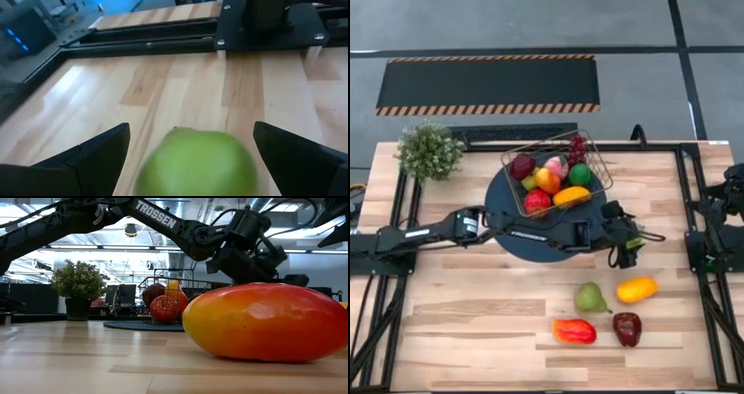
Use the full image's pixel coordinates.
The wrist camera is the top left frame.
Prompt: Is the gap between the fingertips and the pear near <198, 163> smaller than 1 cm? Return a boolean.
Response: false

